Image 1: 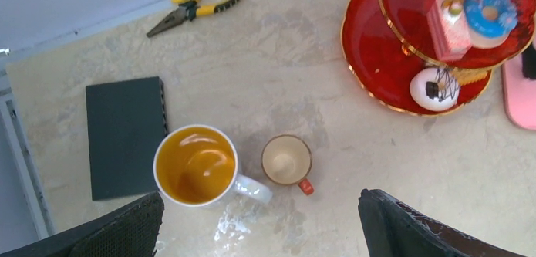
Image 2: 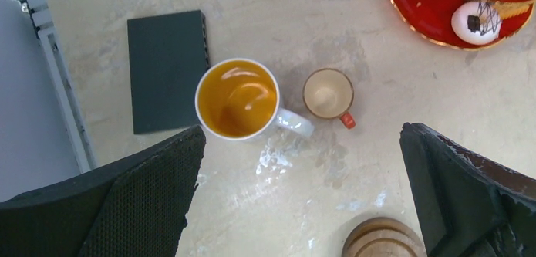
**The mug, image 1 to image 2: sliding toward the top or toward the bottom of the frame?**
Toward the top

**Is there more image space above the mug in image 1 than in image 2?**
Yes

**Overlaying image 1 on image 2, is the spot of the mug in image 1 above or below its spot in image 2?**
Below

